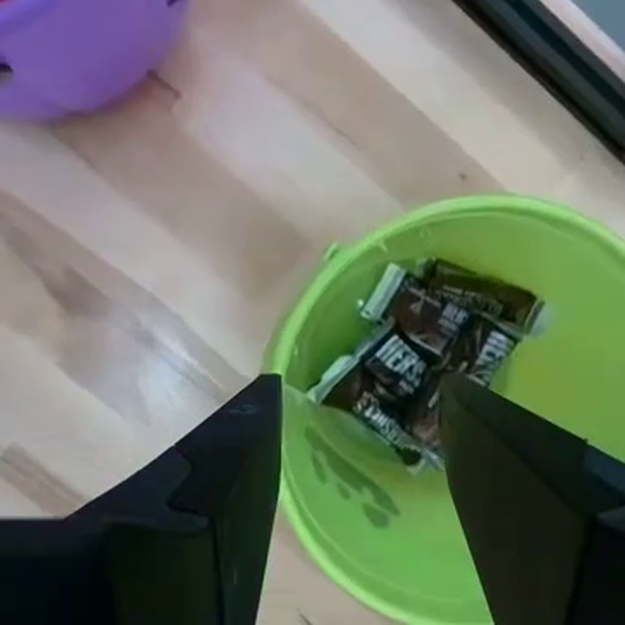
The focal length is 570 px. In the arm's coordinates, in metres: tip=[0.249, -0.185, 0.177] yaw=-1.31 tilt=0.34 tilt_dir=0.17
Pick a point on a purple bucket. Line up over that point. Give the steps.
Purple bucket: pixel (63, 52)
Where the gripper would land: (331, 338)
Gap right in the picture ~ -0.092 m
Gap up in the picture ~ 0.100 m
Picture right, in the arm's axes = (cos(yaw), sin(yaw)) = (cos(-1.31), sin(-1.31)) = (0.258, -0.966)
Picture up, in the arm's axes = (-sin(yaw), cos(yaw)) = (0.966, 0.258)
Move = gap right * picture right + gap up * picture up = -0.092 * (0.258, -0.966) + 0.100 * (0.966, 0.258) = (0.073, 0.115) m
Goal = tip + move = (0.249, -0.185) + (0.073, 0.115) = (0.322, -0.070) m
Distance to move = sqrt(0.073**2 + 0.115**2) = 0.136 m
Lined up before the move (within 0.02 m)? 0.136 >= 0.02, so no
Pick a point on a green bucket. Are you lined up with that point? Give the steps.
Green bucket: pixel (606, 374)
Where the gripper would land: (331, 338)
Gap right in the picture ~ 0.107 m
Gap up in the picture ~ -0.009 m
Picture right, in the arm's axes = (cos(yaw), sin(yaw)) = (cos(-1.31), sin(-1.31)) = (0.258, -0.966)
Picture up, in the arm's axes = (-sin(yaw), cos(yaw)) = (0.966, 0.258)
Move = gap right * picture right + gap up * picture up = 0.107 * (0.258, -0.966) + (-0.009) * (0.966, 0.258) = (0.019, -0.106) m
Goal = tip + move = (0.249, -0.185) + (0.019, -0.106) = (0.268, -0.291) m
Distance to move = sqrt(0.019**2 + (-0.106)**2) = 0.108 m
Lined up (within 0.02 m)? 0.108 >= 0.02, so no
